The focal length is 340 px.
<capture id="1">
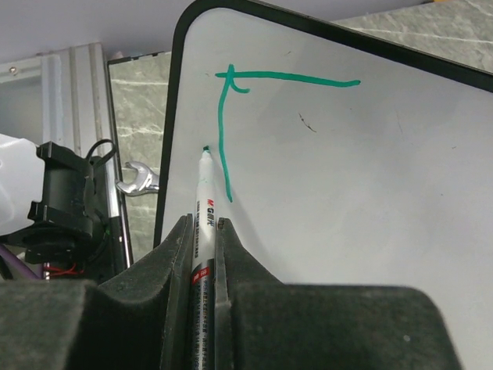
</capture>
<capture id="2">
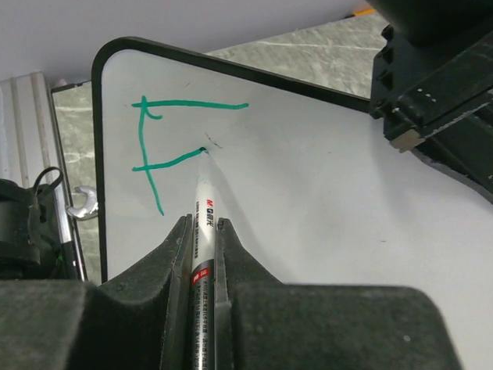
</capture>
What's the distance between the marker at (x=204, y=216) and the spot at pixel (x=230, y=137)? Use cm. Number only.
5.2
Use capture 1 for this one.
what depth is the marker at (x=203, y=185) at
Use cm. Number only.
15.4
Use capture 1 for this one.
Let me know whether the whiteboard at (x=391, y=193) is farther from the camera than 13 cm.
yes
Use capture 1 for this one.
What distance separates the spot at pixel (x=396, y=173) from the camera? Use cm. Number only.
15.4
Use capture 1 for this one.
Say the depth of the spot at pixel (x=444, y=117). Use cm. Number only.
13.7
